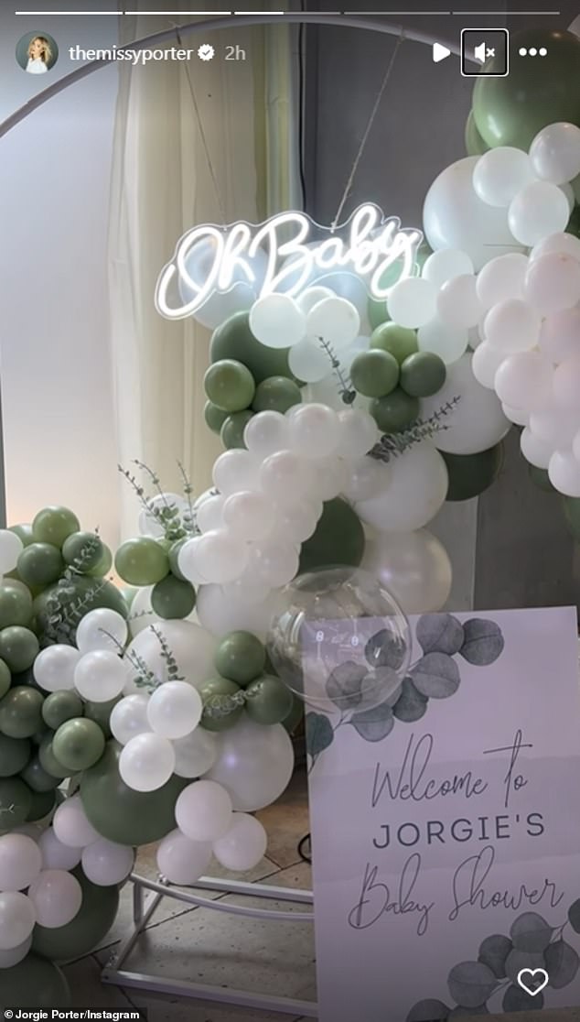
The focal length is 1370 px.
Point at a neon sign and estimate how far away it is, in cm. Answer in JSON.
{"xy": [284, 258], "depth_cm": 288.7}
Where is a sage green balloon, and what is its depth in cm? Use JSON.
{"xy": [126, 802], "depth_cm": 272.8}
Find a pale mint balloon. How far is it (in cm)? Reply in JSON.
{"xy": [411, 570], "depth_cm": 287.0}
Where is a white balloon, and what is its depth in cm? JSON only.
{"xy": [464, 216], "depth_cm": 278.3}
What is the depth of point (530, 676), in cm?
280.7
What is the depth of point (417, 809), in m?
2.786
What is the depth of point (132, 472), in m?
3.947
